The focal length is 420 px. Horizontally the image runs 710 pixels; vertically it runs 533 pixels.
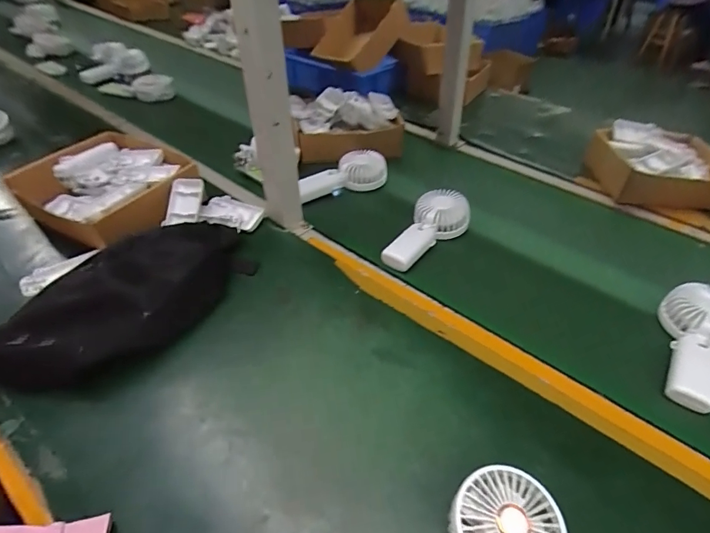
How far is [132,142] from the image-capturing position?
731 mm

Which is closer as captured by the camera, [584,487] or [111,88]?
[584,487]

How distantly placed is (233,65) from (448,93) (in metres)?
0.844

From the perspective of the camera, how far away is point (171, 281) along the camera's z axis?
0.516 meters

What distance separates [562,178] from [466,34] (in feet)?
1.050

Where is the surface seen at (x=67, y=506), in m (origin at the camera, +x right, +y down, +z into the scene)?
(-0.247, 0.209, 0.391)

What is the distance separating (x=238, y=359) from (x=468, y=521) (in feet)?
0.972

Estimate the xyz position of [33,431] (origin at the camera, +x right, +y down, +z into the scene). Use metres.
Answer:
(-0.307, 0.159, 0.436)

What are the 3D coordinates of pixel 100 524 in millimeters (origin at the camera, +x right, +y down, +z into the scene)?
(-202, 207, 359)

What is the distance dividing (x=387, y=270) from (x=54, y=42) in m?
1.272

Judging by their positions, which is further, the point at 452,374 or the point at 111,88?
the point at 111,88

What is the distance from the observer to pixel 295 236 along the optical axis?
64.6cm

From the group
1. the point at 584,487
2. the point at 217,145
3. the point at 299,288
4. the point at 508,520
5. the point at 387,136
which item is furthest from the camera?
the point at 217,145

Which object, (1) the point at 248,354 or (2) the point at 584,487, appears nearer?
(2) the point at 584,487

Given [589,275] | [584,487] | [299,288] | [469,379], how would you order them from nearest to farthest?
1. [584,487]
2. [469,379]
3. [299,288]
4. [589,275]

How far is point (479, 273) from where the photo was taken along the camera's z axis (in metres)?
0.600

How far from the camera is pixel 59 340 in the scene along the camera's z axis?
1.526 ft

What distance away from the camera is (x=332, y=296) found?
54.3 cm

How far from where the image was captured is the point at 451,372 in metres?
0.458

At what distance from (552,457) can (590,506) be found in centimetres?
4.9

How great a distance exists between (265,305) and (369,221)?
0.303 m

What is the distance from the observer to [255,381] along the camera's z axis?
0.470m

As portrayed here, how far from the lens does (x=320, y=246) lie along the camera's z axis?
2.084 feet
